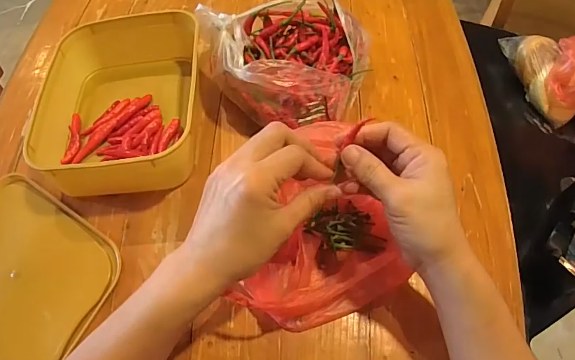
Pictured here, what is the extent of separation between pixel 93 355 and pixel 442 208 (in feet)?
0.821

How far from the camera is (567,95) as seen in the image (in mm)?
495

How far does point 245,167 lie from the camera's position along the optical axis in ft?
0.892

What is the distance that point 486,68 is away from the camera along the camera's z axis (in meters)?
0.629

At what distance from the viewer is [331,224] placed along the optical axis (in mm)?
370

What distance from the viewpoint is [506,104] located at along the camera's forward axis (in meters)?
0.612

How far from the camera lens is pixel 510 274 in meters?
0.364

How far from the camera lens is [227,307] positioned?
342mm

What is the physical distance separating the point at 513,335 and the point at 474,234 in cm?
13.6

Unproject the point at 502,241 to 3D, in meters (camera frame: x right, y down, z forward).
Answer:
(0.210, 0.054, 0.383)

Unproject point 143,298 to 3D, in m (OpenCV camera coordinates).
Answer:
(-0.097, 0.077, 0.270)

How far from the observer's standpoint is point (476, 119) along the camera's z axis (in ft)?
1.486

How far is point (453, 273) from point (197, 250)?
0.173 meters

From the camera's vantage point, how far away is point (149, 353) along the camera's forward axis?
0.865 feet

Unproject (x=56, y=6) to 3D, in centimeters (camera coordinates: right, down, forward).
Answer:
(-34.9, -28.0, 55.8)
